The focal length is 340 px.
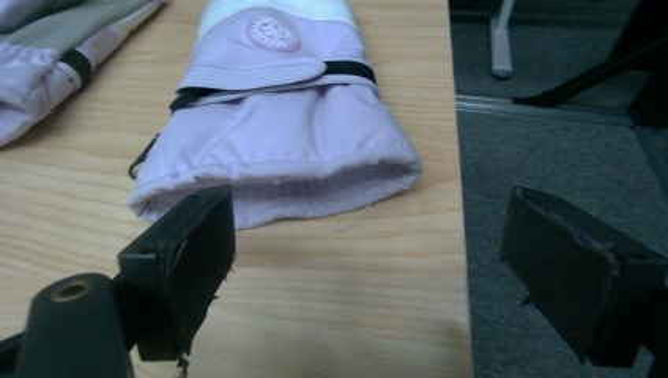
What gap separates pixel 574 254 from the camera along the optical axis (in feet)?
0.225

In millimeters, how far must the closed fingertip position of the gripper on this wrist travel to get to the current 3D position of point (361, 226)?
34

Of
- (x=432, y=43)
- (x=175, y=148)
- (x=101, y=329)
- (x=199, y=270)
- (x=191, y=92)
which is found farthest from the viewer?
(x=432, y=43)

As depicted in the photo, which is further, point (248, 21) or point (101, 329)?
point (248, 21)

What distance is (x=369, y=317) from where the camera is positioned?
4.67 inches

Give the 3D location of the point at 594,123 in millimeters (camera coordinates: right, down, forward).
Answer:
(844, -210, 1097)

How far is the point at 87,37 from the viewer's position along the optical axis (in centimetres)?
23.3

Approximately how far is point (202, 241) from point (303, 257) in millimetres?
64

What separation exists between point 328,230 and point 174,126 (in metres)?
0.080

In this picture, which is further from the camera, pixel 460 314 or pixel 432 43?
pixel 432 43

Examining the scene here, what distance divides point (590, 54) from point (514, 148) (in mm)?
738

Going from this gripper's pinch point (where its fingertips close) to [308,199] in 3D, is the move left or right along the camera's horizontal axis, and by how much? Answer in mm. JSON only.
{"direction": "left", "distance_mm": 20}

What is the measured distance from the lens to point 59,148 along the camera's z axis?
0.191 metres

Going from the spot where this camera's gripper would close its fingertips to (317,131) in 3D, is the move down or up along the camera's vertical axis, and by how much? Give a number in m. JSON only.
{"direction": "up", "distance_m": 0.030}

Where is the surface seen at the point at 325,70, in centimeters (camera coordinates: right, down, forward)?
(-0.4, -5.7, 16.3)

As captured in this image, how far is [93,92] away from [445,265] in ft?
0.803

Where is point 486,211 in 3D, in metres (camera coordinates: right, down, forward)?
(0.403, 0.061, 0.902)

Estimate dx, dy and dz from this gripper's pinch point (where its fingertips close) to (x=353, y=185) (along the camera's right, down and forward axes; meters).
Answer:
(0.000, -0.008, 0.033)

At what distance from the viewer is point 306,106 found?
0.149 metres

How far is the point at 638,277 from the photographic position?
2.32 inches

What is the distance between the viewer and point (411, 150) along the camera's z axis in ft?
0.447

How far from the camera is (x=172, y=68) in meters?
0.244

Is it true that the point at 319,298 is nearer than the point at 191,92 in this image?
Yes

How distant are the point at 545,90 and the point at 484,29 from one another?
1.644ft

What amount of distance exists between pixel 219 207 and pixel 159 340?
0.105 ft

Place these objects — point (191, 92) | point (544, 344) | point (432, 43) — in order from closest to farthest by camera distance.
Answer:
point (191, 92) → point (432, 43) → point (544, 344)

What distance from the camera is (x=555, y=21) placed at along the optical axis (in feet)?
5.202
